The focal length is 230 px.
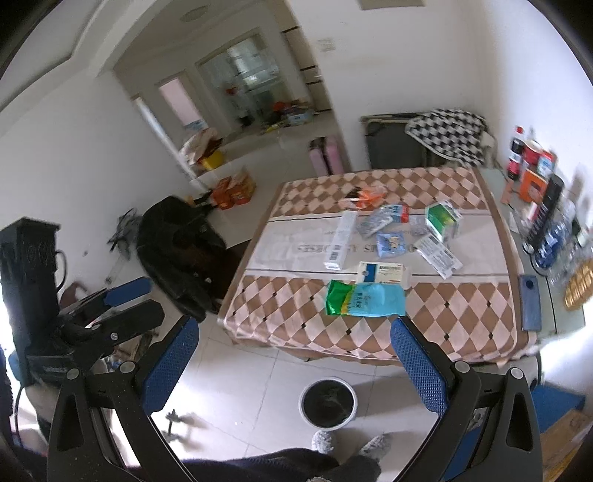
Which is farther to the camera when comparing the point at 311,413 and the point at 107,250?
the point at 107,250

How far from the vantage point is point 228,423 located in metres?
1.085

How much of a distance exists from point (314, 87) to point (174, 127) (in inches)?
101.74

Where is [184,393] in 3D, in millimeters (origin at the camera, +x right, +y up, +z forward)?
(-812, -1031, 1304)

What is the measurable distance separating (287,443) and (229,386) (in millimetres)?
536

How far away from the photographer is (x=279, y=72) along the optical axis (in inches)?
124.08

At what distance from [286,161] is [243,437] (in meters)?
2.881

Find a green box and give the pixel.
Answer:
[443, 220]

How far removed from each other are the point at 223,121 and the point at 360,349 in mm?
5082

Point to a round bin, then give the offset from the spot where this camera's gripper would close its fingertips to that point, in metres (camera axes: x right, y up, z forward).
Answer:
(328, 404), offset (0.164, -0.707, 0.805)

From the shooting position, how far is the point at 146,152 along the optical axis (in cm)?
198.8

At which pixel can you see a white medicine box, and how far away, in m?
(384, 273), 0.555 m

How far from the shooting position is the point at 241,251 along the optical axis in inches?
52.25

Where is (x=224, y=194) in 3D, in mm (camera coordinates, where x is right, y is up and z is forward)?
(-785, 643, 2396)

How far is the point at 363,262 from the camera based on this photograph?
0.600 metres

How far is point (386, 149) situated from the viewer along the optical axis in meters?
1.287

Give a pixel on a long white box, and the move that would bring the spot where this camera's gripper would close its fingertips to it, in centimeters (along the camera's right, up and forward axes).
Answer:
[340, 240], offset (13.6, 7.4, 55.2)

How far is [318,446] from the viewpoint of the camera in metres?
0.804

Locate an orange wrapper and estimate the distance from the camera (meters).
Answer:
[369, 195], 0.712 meters

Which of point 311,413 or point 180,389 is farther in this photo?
point 180,389

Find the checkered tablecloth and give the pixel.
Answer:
(426, 334)

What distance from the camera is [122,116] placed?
158.1 centimetres

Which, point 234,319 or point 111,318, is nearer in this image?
point 111,318
